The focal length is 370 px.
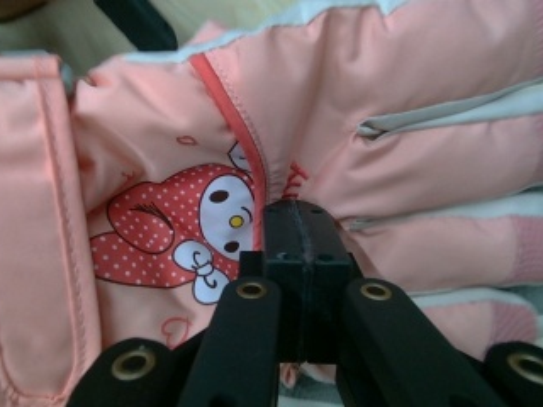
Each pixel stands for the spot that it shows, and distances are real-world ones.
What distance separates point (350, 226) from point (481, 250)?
3.2cm

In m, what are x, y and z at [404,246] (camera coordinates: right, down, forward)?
(0.034, 0.011, 0.095)

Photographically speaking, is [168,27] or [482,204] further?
[168,27]

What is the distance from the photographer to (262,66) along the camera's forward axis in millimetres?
83

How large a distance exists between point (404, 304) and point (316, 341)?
0.072ft

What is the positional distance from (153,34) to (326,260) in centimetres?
14.9

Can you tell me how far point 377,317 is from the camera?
6.2cm

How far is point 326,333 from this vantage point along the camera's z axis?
7.8 cm

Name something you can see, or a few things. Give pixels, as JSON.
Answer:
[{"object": "printed cartoon rabbit", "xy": [177, 226]}, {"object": "strap", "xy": [9, 223]}, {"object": "glove", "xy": [406, 102]}]

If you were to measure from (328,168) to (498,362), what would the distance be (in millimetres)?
59

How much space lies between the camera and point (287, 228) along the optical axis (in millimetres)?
90

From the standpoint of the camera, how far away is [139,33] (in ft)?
0.578

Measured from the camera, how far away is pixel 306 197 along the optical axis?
0.348ft

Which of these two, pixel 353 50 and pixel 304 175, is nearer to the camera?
pixel 353 50

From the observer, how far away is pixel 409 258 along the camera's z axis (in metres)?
0.094

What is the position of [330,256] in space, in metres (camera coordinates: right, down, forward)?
(0.012, 0.011, 0.079)

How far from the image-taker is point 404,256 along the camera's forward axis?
3.72 inches
